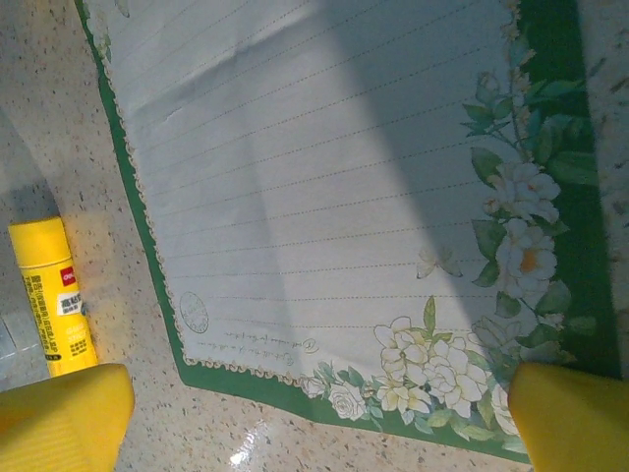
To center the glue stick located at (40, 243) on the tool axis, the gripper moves 0.153 m to the left and 0.022 m down.
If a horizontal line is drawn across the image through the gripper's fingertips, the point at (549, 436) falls below it.
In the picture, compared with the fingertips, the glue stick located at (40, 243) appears higher.
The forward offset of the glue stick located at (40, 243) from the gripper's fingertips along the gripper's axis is 0.117 m.
